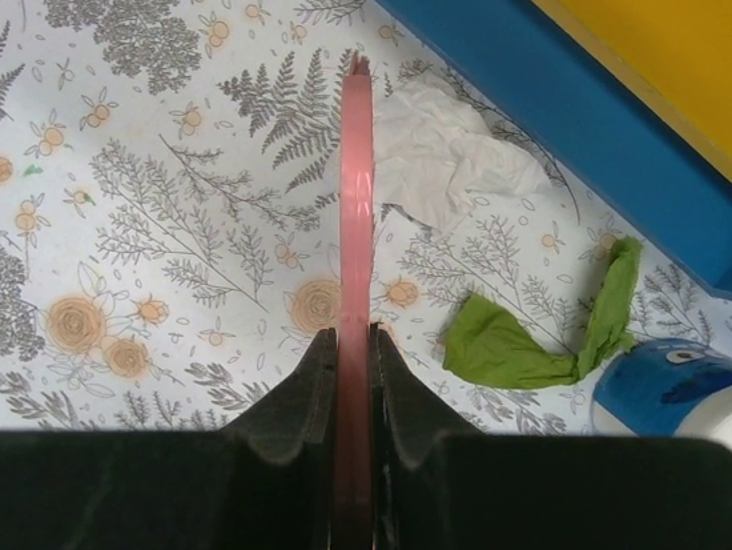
I'd like the distance from the camera to the surface at x=148, y=59. (in centimetres) Use a full sentence. The camera is separated from the surface at x=148, y=59 by 34.0 centimetres.
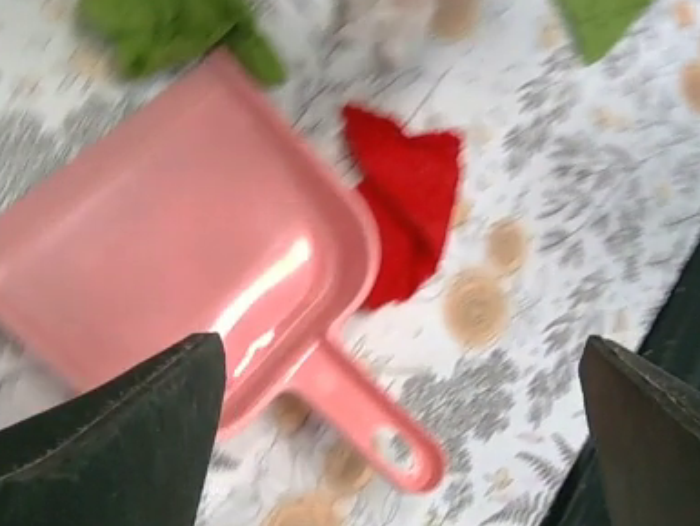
I'd like the distance from the camera to the surface at x=377, y=335. (in centimetres) Use a full sentence. The camera is separated from the surface at x=377, y=335 by 35.5 centimetres.
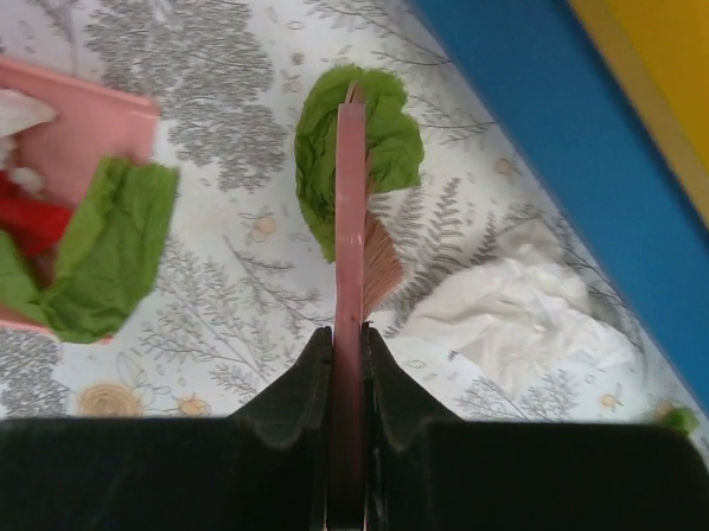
I'd like the distance from the camera to the surface at x=33, y=269. (in centimetres) Use a full sentence. The camera is separated from the surface at x=33, y=269 by 24.7 centimetres.
